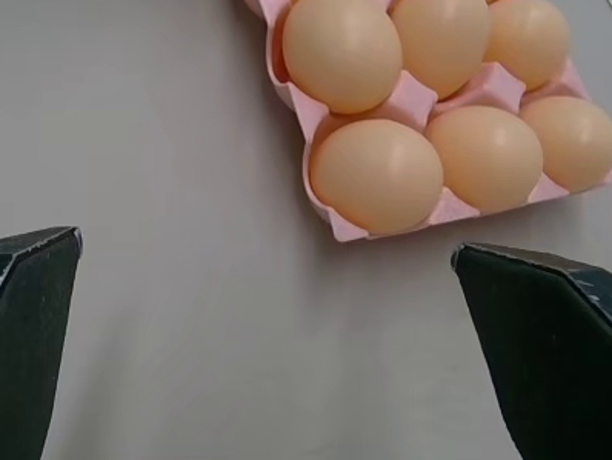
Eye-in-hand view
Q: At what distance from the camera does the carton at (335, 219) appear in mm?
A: Approx. 207 mm.
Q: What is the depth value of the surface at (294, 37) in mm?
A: Approx. 218 mm.
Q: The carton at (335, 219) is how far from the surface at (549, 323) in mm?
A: Approx. 128 mm.
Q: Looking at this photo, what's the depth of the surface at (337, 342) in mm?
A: Approx. 220 mm.
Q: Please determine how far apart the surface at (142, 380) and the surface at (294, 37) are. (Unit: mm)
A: Approx. 130 mm.
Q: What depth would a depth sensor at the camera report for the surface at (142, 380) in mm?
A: Approx. 189 mm.
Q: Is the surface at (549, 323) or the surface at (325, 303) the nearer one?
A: The surface at (549, 323).
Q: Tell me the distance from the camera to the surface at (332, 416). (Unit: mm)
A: Approx. 206 mm.
